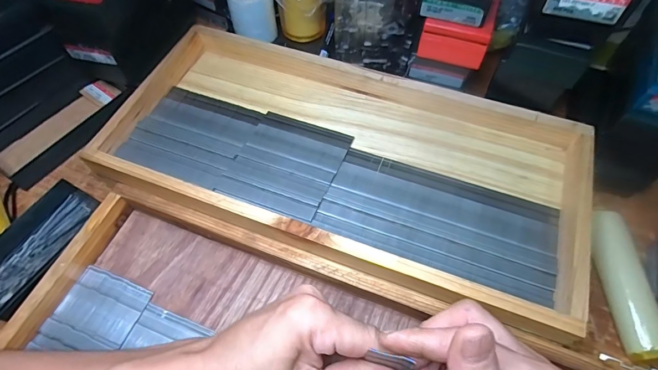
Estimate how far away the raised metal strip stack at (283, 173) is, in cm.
37.0
